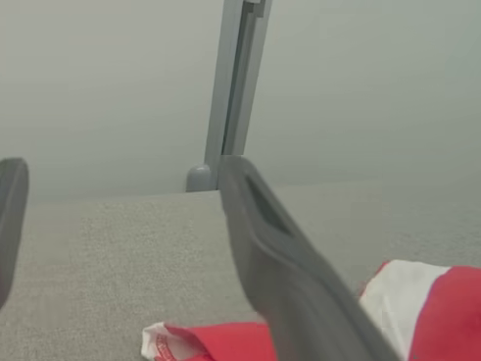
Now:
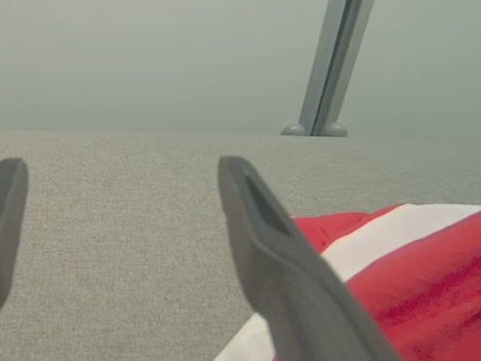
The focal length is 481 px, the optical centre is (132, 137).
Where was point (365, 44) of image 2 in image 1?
[263, 76]
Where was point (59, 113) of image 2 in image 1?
out of view
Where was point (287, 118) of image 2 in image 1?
[191, 159]
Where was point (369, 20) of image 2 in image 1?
[264, 50]
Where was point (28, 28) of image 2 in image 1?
out of view
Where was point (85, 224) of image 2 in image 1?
out of view
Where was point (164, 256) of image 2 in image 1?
out of view
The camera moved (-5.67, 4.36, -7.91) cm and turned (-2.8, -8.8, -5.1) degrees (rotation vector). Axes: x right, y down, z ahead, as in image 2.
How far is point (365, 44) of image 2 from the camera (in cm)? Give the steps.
In image 1: (263, 76)
Lens distortion: small
Corrected for the turn = (263, 76) rotated by (2.8, 8.8, 5.1) degrees = (354, 64)
Shift in y = 64 - 44 = 20 px
Pixels from centre = 64 - 137 = -73 px
Depth = (focal length · move down - pixels from centre · move ahead) / shift = (481 · 4.36 - (-73) · (-7.91)) / 20 = (2097.16 - 577.43) / 20 = 1519.73 / 20 = 76.0 cm
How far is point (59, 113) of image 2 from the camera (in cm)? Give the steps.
In image 1: out of view, so can't triangulate
Depth by eye ≈ 76.6 cm
